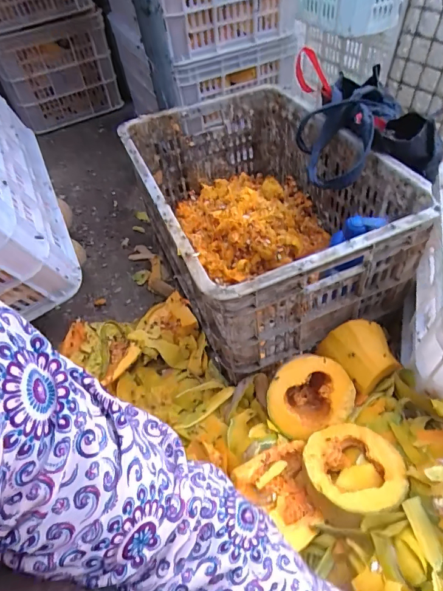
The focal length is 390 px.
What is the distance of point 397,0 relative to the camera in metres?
1.03

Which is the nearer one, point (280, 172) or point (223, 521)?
point (223, 521)

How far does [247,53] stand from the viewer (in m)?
1.05

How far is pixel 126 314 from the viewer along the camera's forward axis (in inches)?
33.44

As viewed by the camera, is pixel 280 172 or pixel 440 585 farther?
pixel 280 172

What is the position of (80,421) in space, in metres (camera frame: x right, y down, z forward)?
(-0.064, 0.057, 0.176)

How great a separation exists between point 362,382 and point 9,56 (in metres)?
1.50

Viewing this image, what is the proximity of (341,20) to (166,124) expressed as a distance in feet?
2.14

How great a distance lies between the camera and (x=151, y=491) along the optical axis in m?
0.20

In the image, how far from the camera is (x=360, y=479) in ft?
1.58

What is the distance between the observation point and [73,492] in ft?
0.56

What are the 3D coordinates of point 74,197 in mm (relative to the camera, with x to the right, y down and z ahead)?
(-437, -292, 1159)

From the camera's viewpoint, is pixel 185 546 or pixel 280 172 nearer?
pixel 185 546

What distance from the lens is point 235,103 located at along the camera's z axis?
91.0 cm

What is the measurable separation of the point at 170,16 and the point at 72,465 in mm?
1039

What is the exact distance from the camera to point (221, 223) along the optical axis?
73.3 cm

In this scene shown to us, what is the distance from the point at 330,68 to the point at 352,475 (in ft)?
4.42

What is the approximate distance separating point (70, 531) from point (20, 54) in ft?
5.19

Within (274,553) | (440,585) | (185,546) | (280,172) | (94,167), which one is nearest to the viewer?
(185,546)

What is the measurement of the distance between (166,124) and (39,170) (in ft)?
0.96

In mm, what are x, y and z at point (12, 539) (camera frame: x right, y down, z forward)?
(-87, 102, 160)

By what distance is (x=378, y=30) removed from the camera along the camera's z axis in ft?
3.55

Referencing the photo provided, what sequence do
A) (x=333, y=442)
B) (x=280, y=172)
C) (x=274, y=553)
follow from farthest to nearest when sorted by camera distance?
(x=280, y=172)
(x=333, y=442)
(x=274, y=553)
